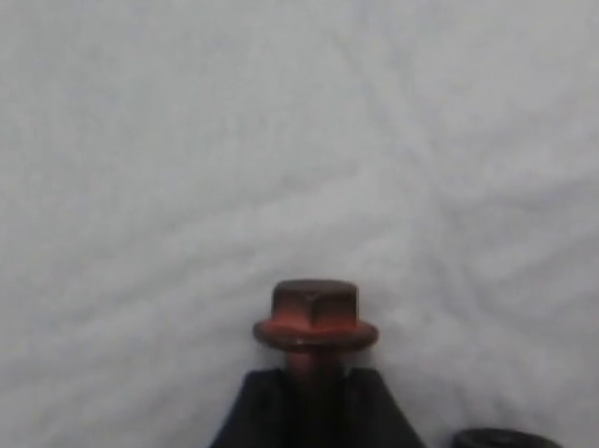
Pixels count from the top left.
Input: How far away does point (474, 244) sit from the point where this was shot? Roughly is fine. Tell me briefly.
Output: Approximately 13 cm.
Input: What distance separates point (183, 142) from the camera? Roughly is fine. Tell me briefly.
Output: Somewhere near 13 cm.
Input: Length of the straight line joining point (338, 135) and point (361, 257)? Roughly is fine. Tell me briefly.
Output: ~2 cm
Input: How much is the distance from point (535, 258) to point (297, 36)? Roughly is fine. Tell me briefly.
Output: My estimate is 6 cm.
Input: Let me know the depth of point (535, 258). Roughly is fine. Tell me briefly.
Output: Looks like 13 cm.
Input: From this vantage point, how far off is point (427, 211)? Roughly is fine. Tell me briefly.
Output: Looks like 13 cm.
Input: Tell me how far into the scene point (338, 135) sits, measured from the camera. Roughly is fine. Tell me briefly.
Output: 13 cm from the camera.
